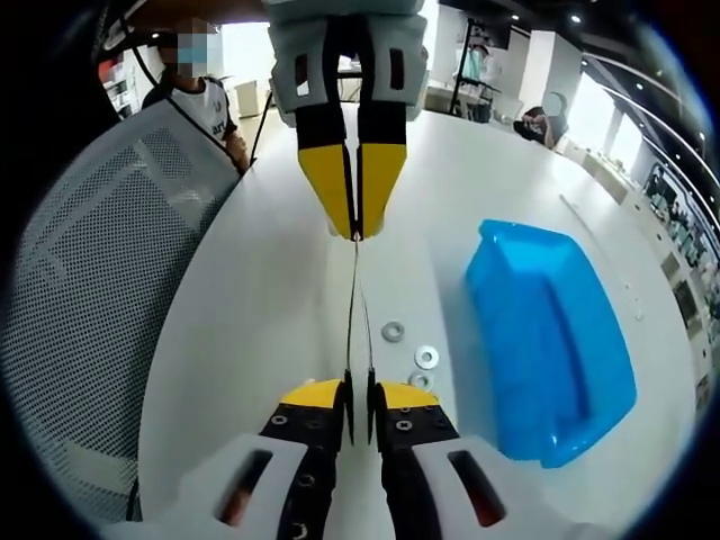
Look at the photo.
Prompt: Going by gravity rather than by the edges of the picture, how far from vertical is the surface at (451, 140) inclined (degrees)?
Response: 90

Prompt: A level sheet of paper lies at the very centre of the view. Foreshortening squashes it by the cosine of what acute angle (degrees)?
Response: 40

